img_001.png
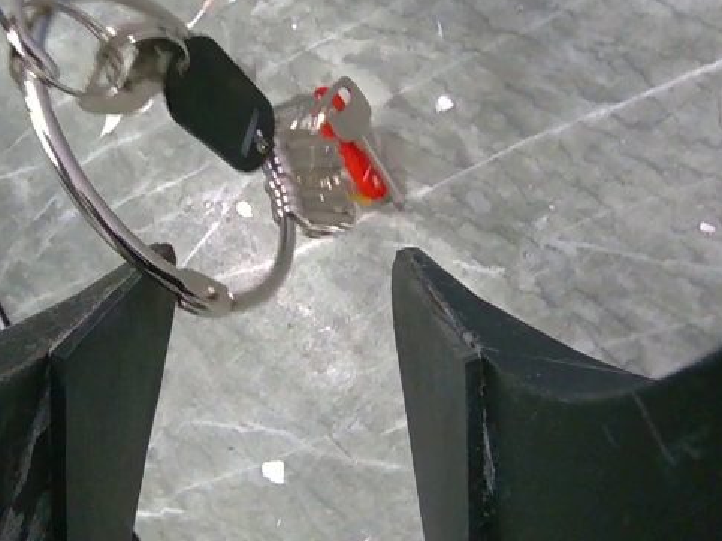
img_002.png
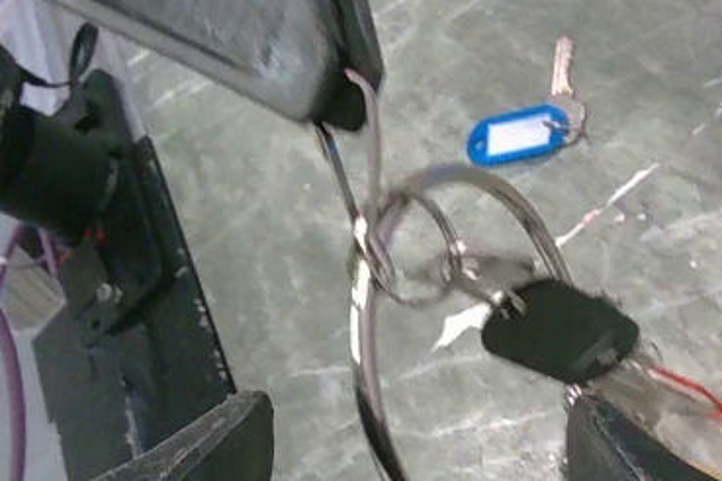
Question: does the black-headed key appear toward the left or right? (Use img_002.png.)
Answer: Right.

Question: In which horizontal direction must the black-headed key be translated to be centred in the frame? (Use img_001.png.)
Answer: Right.

